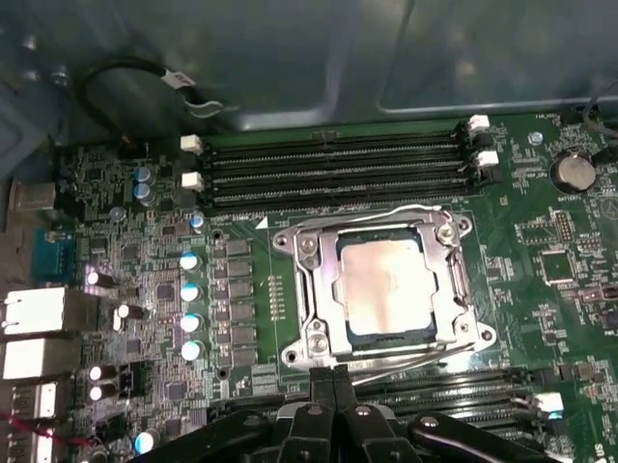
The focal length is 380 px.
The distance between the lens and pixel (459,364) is 18 centimeters.
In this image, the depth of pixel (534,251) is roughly 20 centimeters.
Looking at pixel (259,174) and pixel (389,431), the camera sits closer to pixel (389,431).
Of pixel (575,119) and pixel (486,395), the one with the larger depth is pixel (575,119).
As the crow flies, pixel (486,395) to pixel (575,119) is 16 centimeters.
